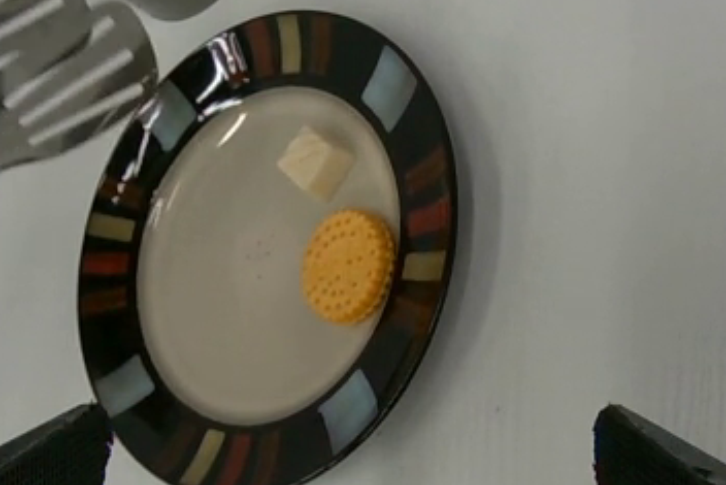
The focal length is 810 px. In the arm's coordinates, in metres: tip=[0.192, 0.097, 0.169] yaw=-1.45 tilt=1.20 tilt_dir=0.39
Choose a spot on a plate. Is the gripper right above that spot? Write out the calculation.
Plate: pixel (234, 395)
Where the gripper would land: (615, 454)
Offset right in the picture ≈ -0.169 m
Offset up in the picture ≈ 0.032 m
Picture right, in the arm's axes = (cos(yaw), sin(yaw)) = (cos(-1.45), sin(-1.45)) = (0.121, -0.993)
Picture up, in the arm's axes = (-sin(yaw), cos(yaw)) = (0.993, 0.121)
Move = offset right × picture right + offset up × picture up = -0.169 × (0.121, -0.993) + 0.032 × (0.993, 0.121) = (0.011, 0.172) m
Target = tip + move = (0.192, 0.097) + (0.011, 0.172) = (0.203, 0.269) m
Length of the move = √(0.011² + 0.172²) = 0.172 m
Lined up (within 0.02 m)? 0.172 ≥ 0.02, so no
